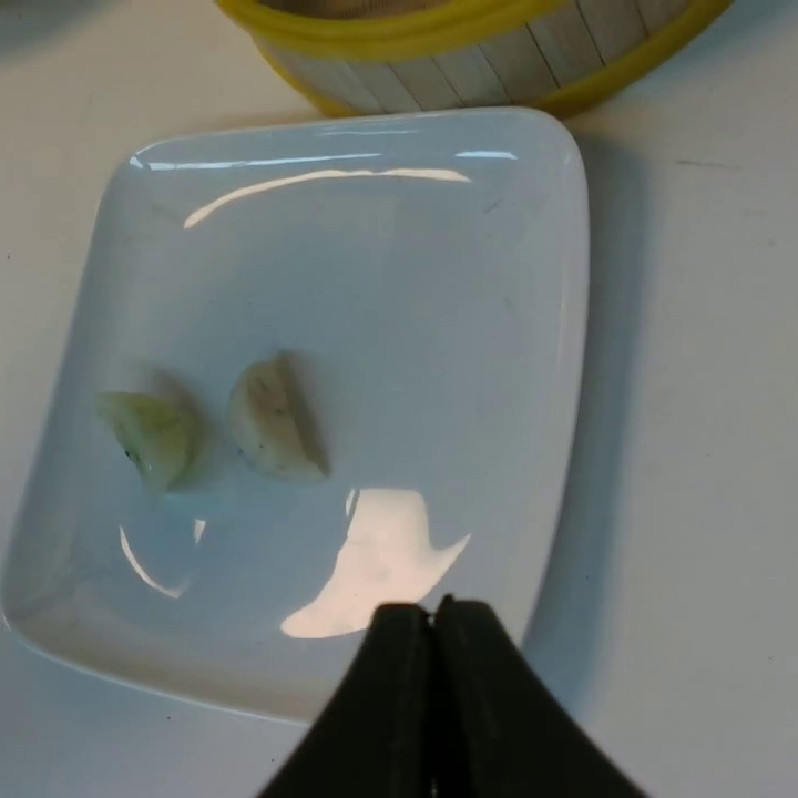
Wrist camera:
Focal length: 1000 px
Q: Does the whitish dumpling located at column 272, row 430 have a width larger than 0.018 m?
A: yep
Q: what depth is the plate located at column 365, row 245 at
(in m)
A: 0.412 m
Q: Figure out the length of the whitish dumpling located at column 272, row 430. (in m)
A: 0.049 m
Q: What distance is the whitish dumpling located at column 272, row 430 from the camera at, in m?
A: 0.386 m
